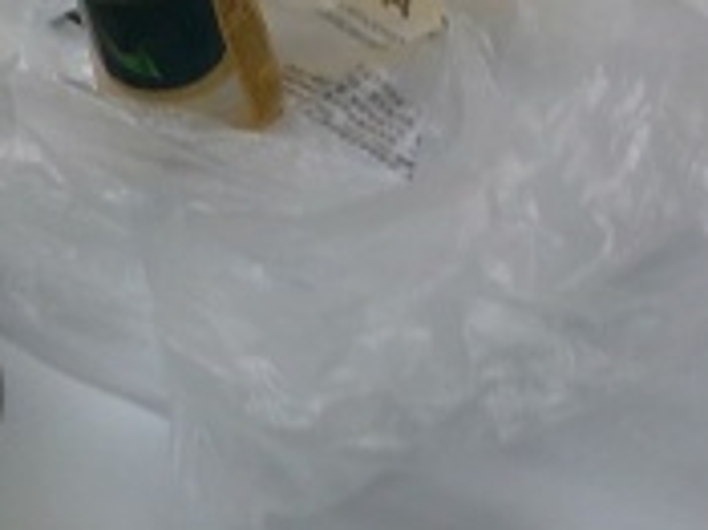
From where the picture was taken, the spot at pixel (x=519, y=414) is about 20.1 cm away.
The distance from the camera to the spot at pixel (x=540, y=467) is 19.1 cm.
By my estimate, the spot at pixel (x=511, y=463) is 19.3 cm from the camera.
The scene depth at the spot at pixel (x=95, y=447) is 20.9 cm.
The range from the camera to the spot at pixel (x=519, y=374) is 20.8 cm.
The spot at pixel (x=519, y=414) and the spot at pixel (x=536, y=378) are 1.1 cm apart.
